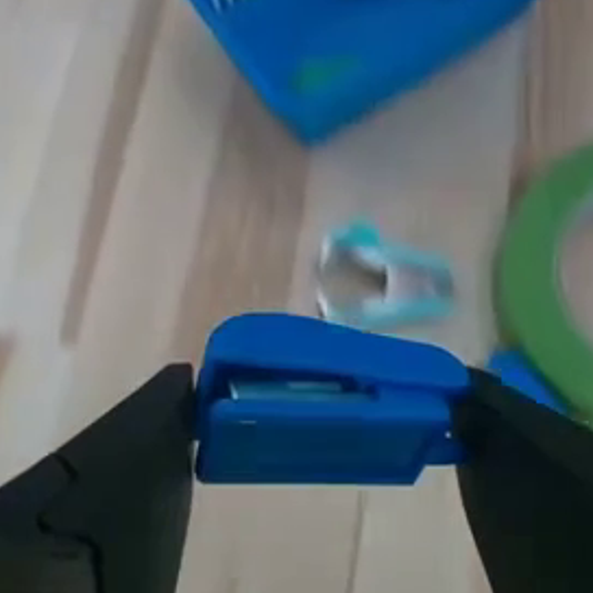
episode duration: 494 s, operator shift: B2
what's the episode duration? 494 s
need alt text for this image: A gripper holds a blue stapler over a wooden surface with a few blurry items in the background.
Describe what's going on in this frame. Two dark gripper fingers are holding a blue stapler above a light wood-grain surface. Behind it, out of focus, are a teal and metal staple remover, a green ring that looks like a roll of tape, and part of a blue plastic container at the top. There's also a bit of something blue by the green ring.
The small blue stapler located at <328, 400> width in inches? Roughly is fine. Tell me briefly. About 1 inch.
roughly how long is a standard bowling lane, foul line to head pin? It's 60 feet, about 18.3 m, from the foul line to the head pin.
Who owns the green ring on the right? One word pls Unknown
